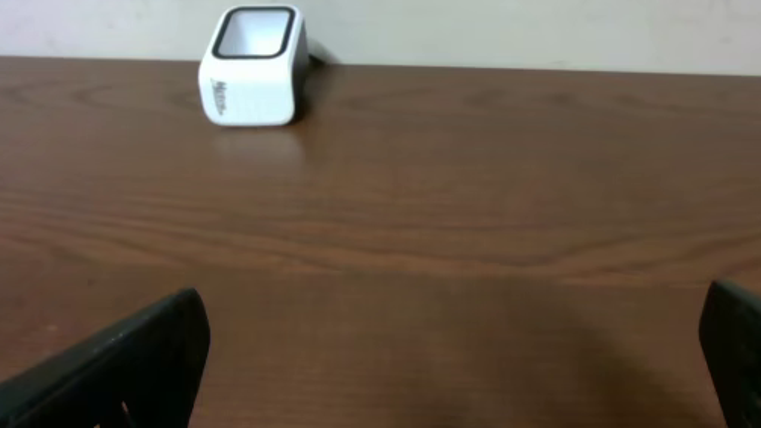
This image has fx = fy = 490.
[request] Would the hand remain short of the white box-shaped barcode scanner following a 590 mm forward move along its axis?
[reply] No
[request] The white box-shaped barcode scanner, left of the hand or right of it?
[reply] left
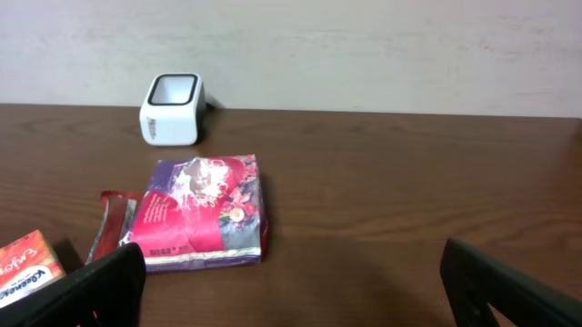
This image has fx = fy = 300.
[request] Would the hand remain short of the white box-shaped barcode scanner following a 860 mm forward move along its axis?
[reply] No
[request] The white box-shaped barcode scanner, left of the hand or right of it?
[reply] left
